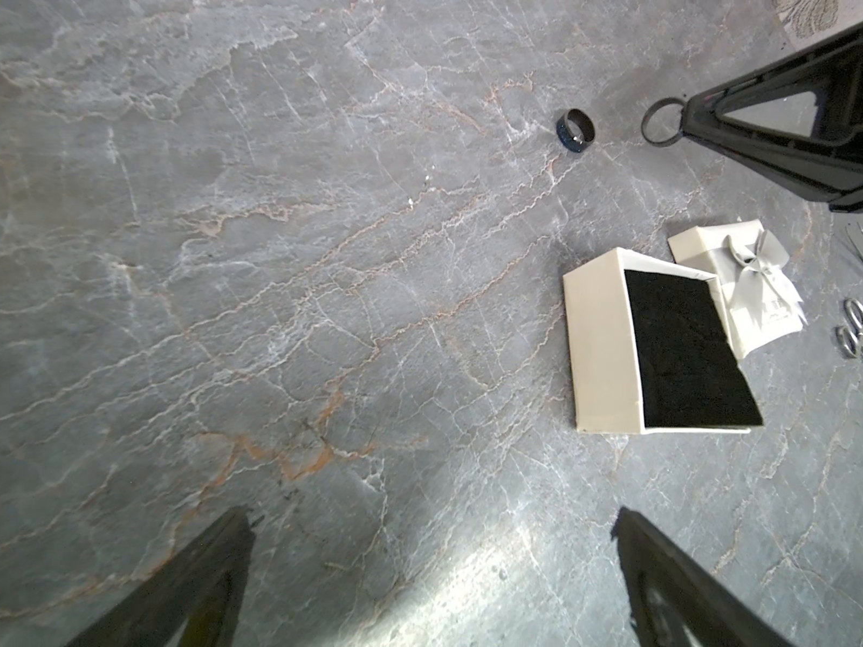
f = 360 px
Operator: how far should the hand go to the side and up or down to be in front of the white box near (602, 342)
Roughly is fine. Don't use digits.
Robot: Seven centimetres to the right / one centimetre up
